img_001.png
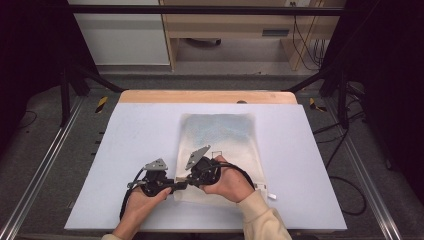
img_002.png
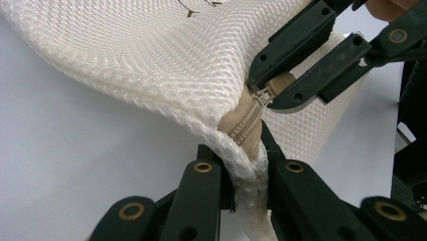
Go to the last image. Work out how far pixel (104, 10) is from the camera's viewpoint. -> 13.2 cm
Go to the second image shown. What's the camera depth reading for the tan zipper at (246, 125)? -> 7.3 cm
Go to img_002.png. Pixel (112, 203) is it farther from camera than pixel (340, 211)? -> yep
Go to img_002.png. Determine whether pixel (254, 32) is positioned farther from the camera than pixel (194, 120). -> yep
